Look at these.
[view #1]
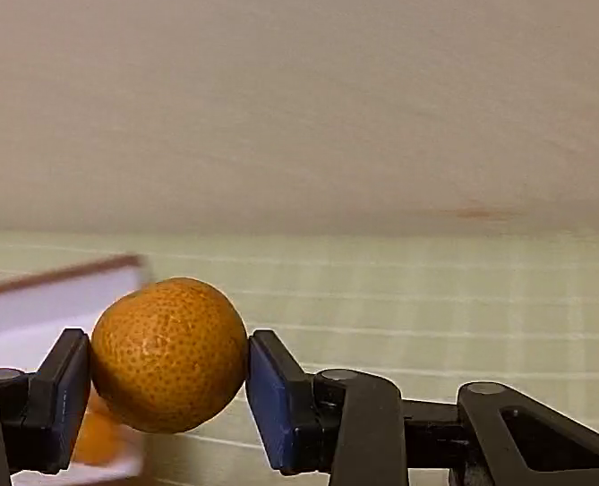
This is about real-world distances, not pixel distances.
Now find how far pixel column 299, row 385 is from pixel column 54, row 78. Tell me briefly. Straight line: 50.8cm.
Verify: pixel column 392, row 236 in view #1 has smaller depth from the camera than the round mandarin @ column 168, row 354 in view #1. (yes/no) no
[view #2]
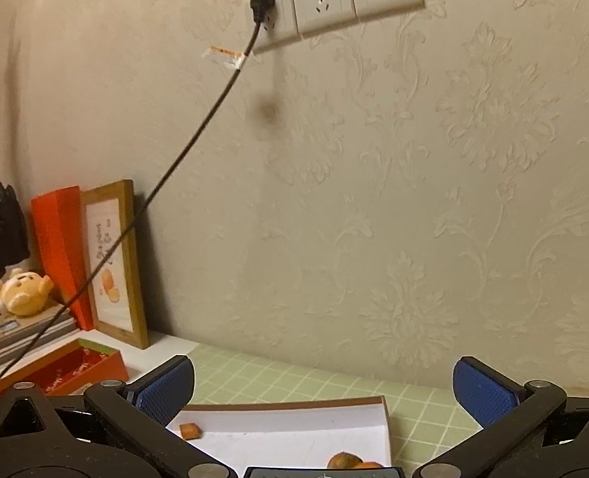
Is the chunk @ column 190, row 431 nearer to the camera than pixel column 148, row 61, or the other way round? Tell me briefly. Looks like the chunk @ column 190, row 431.
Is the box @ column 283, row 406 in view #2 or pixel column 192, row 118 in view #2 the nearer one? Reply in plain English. The box @ column 283, row 406 in view #2, by the look of it.
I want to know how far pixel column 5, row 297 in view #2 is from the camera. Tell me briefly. 85.2cm, roughly.
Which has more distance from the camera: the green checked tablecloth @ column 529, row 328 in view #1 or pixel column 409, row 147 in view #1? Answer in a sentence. The farther one is pixel column 409, row 147 in view #1.
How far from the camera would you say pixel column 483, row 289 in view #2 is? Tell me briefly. Close to 43.4cm.
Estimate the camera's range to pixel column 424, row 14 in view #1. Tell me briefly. Roughly 43.7cm.
